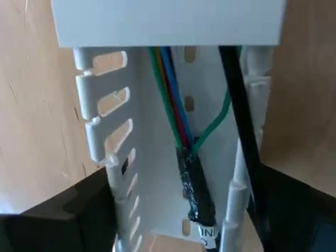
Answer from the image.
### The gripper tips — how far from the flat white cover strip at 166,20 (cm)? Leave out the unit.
7.3

